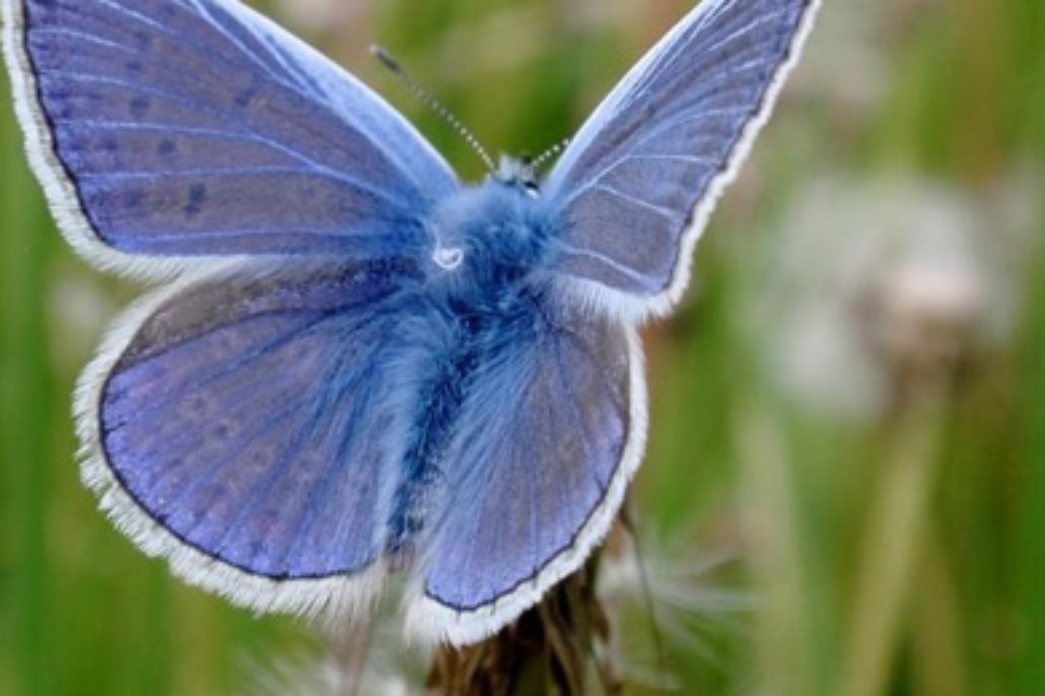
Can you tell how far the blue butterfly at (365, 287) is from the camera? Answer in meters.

Roughly 0.13m

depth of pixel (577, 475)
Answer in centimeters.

Roughly 12cm

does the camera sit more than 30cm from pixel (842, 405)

No

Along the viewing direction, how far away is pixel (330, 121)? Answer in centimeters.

Roughly 13cm

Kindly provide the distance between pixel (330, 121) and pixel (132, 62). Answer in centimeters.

Roughly 1cm

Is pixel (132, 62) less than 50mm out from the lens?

No

